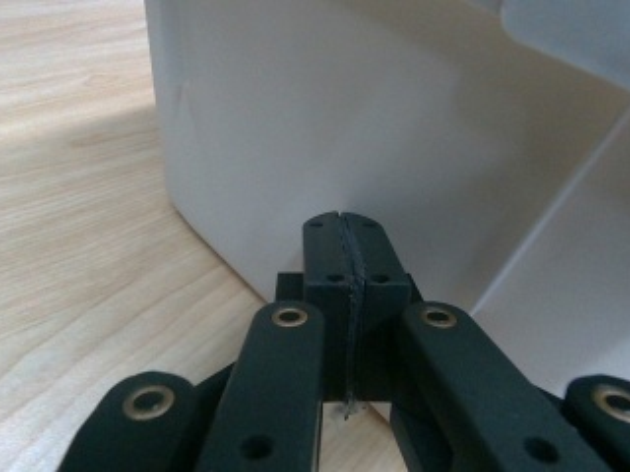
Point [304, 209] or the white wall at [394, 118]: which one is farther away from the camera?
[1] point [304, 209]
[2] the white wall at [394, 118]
1
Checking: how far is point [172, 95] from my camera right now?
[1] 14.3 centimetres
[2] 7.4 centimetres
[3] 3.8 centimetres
1
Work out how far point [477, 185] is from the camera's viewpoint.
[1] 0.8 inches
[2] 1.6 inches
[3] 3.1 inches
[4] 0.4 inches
3
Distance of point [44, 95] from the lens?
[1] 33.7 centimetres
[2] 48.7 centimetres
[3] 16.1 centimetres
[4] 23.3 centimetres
4
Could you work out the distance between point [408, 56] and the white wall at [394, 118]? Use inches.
0.5 inches.
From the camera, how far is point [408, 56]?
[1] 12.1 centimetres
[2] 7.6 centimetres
2
